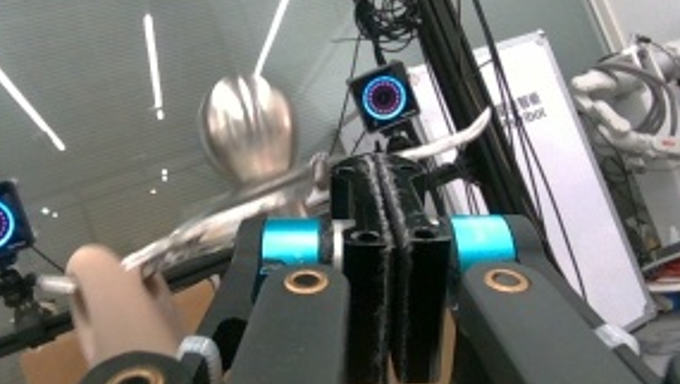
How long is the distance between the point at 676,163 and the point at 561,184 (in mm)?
611

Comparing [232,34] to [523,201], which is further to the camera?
[232,34]

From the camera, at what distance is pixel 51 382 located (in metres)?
1.586

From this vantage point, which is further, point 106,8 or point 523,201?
point 106,8

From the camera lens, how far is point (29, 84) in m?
2.431

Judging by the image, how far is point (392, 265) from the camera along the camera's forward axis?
0.090 metres

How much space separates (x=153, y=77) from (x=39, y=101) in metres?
0.554

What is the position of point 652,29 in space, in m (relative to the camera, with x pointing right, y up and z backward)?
(1.814, 0.945, -3.041)

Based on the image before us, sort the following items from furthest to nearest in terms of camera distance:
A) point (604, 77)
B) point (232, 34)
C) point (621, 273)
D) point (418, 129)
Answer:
point (232, 34) > point (604, 77) > point (621, 273) > point (418, 129)

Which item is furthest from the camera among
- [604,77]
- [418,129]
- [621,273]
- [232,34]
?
[232,34]

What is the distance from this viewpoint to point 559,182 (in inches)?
87.04

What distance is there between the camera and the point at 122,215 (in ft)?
8.318

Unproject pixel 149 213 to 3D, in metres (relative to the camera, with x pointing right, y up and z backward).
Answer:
(-0.965, -0.108, -2.583)

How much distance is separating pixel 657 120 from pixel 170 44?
7.964 feet

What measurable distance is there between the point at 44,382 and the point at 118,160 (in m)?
1.243

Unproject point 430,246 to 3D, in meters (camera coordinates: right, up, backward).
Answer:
(0.015, -0.009, -0.087)

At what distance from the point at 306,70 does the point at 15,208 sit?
220.0cm

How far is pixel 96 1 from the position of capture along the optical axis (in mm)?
2580

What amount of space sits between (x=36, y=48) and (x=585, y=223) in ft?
8.770

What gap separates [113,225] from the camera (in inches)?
99.11

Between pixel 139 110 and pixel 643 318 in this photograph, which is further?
pixel 139 110

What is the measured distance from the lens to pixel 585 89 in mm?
2493

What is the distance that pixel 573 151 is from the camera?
224.8 cm
